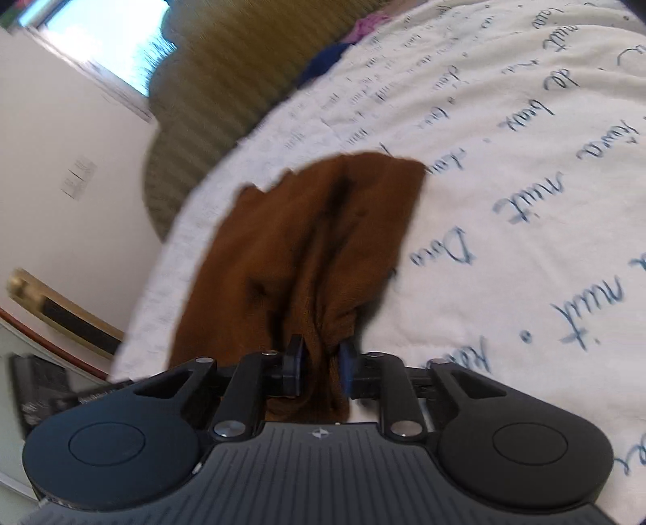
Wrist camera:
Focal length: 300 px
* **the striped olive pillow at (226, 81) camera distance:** 106.6 cm
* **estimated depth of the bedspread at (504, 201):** 13.6 cm
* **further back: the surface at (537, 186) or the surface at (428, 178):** The surface at (428, 178)
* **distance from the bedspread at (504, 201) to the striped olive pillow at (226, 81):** 130.6 cm
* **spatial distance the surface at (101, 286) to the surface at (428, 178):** 134.7 cm
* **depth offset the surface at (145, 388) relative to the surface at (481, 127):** -10.4 cm
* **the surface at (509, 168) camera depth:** 14.1 cm
